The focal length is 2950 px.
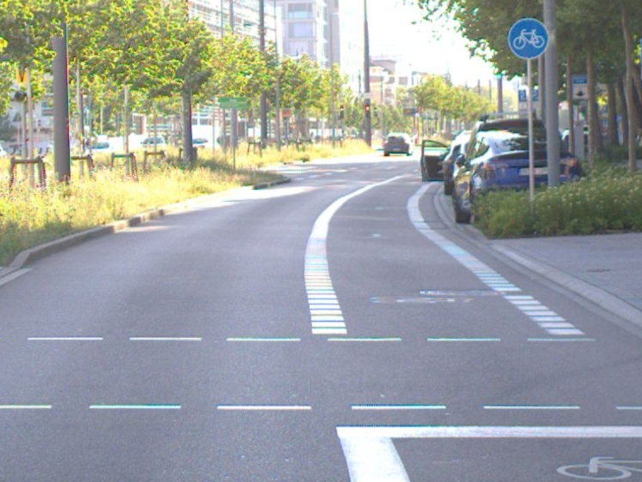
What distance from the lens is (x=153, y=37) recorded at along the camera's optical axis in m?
75.3

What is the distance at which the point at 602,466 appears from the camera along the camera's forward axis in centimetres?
1312

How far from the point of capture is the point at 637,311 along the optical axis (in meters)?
24.1

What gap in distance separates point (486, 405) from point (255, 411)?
1264mm

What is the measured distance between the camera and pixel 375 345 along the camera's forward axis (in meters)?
20.4

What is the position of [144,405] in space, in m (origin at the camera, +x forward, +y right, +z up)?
(15.91, -0.95, -0.88)

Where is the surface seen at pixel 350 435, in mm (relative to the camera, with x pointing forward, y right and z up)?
(14469, 143, -944)

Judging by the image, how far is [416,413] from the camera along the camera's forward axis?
51.4 ft

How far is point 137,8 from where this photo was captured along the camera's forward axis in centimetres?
6537

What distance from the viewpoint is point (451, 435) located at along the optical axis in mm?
14505

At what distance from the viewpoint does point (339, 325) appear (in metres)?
22.3

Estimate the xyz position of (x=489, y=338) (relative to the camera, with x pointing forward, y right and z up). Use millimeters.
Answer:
(20932, 1193, -681)

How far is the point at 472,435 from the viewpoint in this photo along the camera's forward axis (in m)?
14.5

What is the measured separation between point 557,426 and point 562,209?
28.7 m
